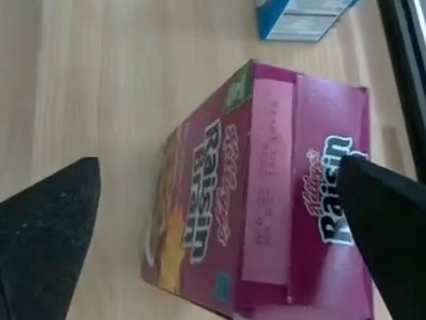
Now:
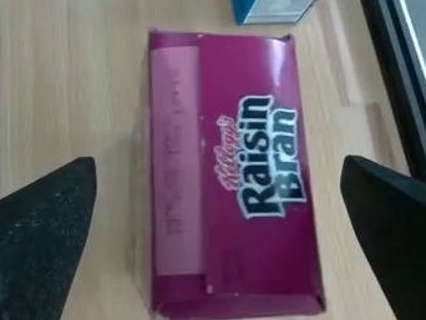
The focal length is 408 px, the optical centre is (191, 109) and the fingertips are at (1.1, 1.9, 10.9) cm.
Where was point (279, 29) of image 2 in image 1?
[300, 46]
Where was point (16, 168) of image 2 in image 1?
[46, 167]
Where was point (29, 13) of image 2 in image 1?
[69, 17]
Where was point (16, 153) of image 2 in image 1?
[47, 152]
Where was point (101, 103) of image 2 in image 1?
[128, 106]
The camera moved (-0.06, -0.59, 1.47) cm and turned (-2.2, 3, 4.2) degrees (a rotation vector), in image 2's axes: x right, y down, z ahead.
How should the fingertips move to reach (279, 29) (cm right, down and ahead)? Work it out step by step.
Same point in image 1: (300, 46)
Lens distortion: small
With the camera's turn undone = (300, 46) rotated by (2.2, -3, -4.2) degrees = (273, 24)
Parallax in x = 273 − 279 = -6 px, too small to triangulate
Estimated depth ≈ 25.6 cm
Right of the camera = (x − centre x) × depth / focal length = (279 − 191) × 25.6 / 408 = 5.5 cm
Down from the camera = (y − centre y) × depth / focal length = (29 − 109) × 25.6 / 408 = -5.0 cm
From the fingertips = (right, down, depth) − fingertips = (5.5, -5.0, 25.6) − (1.1, 1.9, 10.9) = (4.4, -6.9, 14.7) cm
Would the fingertips close on that exact spot? no
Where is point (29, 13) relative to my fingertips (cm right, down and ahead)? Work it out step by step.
Same point in image 1: (69, 17)
Lens distortion: small
With the camera's turn undone = (69, 17) rotated by (2.2, -3, -4.2) degrees = (37, 9)
Parallax in x = 37 − 29 = 8 px, too small to triangulate
Estimated depth ≈ 23.5 cm
Right of the camera = (x − centre x) × depth / focal length = (29 − 191) × 23.5 / 408 = -9.3 cm
Down from the camera = (y − centre y) × depth / focal length = (13 − 109) × 23.5 / 408 = -5.5 cm
From the fingertips = (right, down, depth) − fingertips = (-9.3, -5.5, 23.5) − (1.1, 1.9, 10.9) = (-10.4, -7.4, 12.6) cm
Would the fingertips close on that exact spot? no
